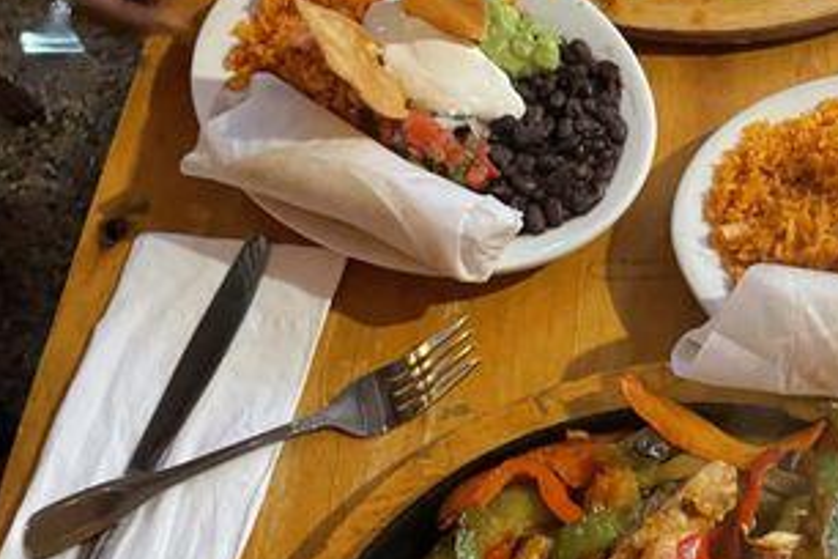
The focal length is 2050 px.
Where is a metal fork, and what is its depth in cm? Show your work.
Pixel: (340, 415)
Edge pixels: (23, 541), (472, 354)
Size in the image = √((472 - 23)² + (541 - 354)²) = 486 px
True size ≈ 19.3 cm
Depth = focal length · true size / size in the image = 2050 · 19.3 / 486 = 81.4 cm
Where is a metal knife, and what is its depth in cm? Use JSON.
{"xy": [168, 415], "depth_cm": 80.6}
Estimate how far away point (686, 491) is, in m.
0.732
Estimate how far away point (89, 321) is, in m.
0.846
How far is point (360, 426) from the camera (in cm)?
80.8
